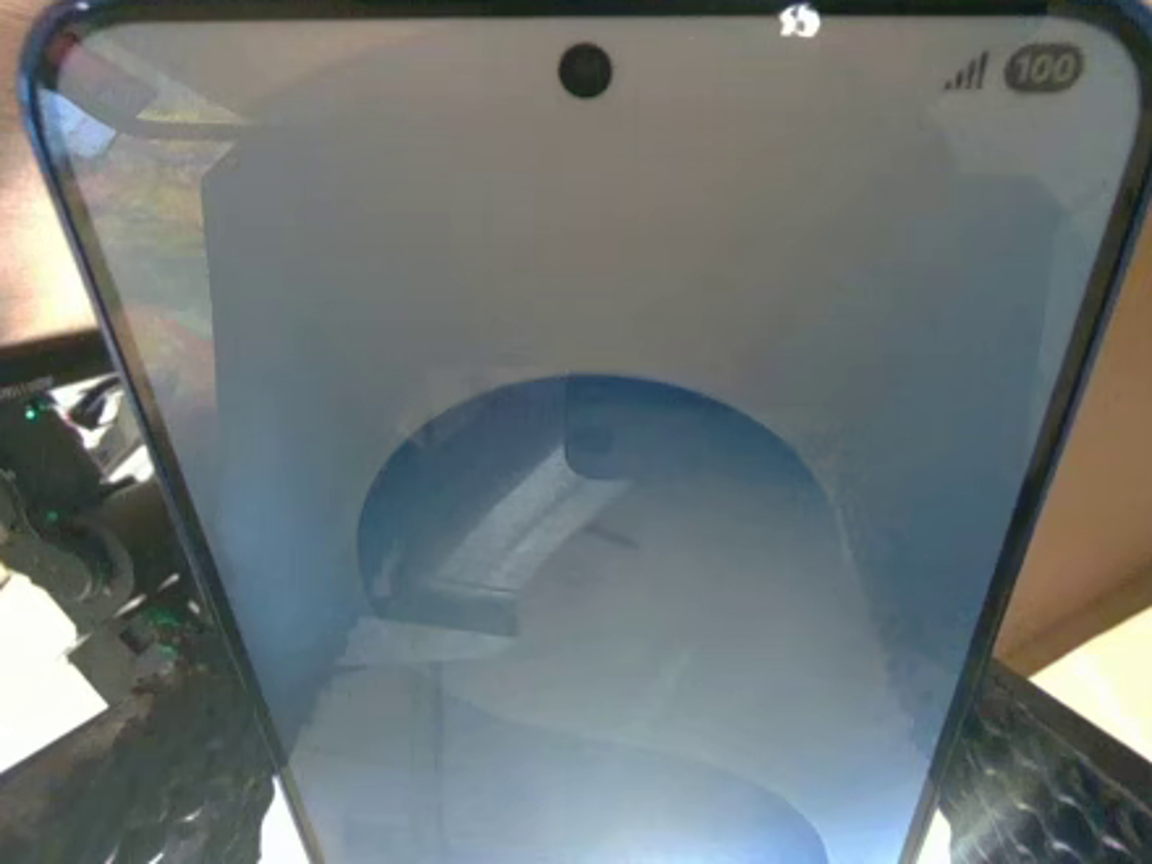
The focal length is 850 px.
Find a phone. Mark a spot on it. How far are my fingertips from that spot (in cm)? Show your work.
Where the fingertips would meet: at (611, 694), depth: about 9.5 cm
Phone: at (603, 270), depth: about 6.3 cm
Ahead = object depth - fingertip depth = 6.3 - 9.5 = -3.2 cm
Right of the fingertips: about 0.0 cm
Down from the fingertips: about -4.3 cm
Straight-line distance = sqrt(ahead^2 + right^2 + down^2) = sqrt((-3.2)^2 + 0.0^2 + (-4.3)^2) = 5.4 cm
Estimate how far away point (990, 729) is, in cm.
8.4
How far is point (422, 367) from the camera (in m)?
0.067
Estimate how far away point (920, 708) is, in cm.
8.6
